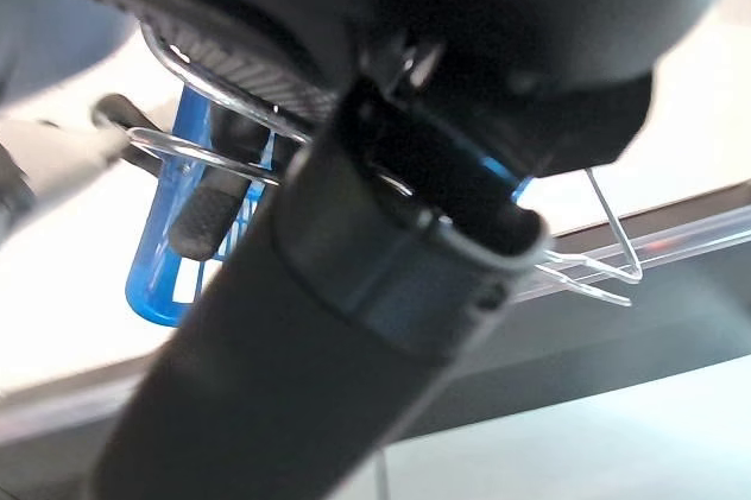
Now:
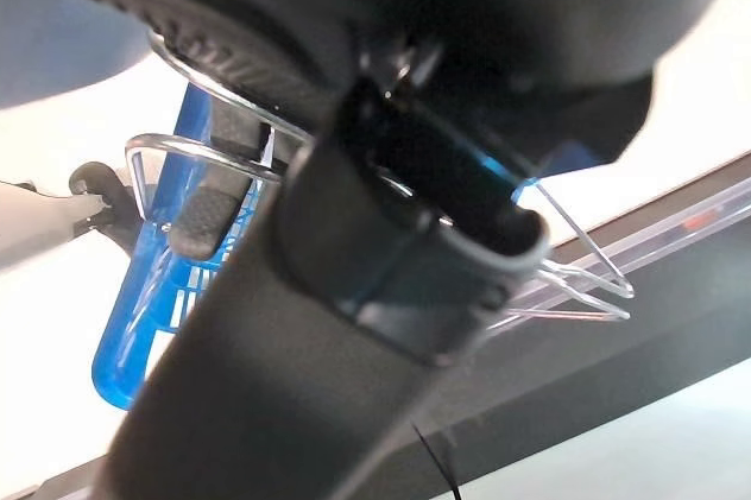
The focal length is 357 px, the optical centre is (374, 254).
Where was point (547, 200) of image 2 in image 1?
hidden
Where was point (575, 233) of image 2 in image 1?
hidden
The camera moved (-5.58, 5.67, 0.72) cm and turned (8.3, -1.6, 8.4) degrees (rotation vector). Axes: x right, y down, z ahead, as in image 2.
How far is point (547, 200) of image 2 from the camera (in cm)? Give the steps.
Match in image 1: hidden, so can't triangulate
Depth by eye: about 59.2 cm
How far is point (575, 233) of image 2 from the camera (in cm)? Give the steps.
Match in image 1: hidden, so can't triangulate
Depth by eye: about 61.7 cm
